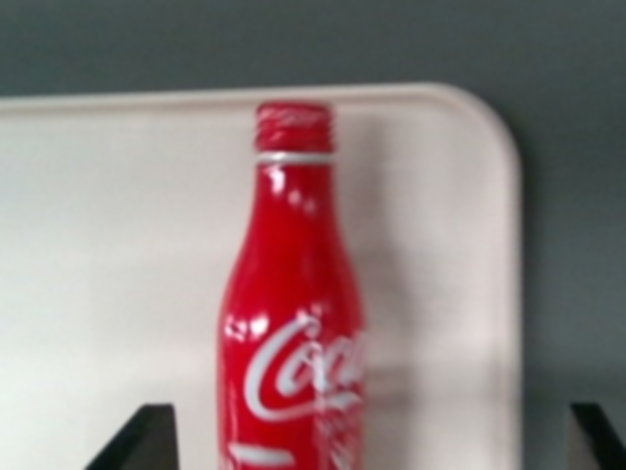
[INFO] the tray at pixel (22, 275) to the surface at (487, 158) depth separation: 66 millimeters
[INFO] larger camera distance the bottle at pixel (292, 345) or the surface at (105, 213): the surface at (105, 213)
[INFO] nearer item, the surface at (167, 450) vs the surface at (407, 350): the surface at (167, 450)
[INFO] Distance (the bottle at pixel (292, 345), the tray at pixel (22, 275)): 153 millimeters
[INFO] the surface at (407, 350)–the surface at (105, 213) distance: 144 millimeters
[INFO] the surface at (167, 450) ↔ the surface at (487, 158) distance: 161 millimeters
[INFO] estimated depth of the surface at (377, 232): 265 millimeters
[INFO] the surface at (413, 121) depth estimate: 258 millimeters
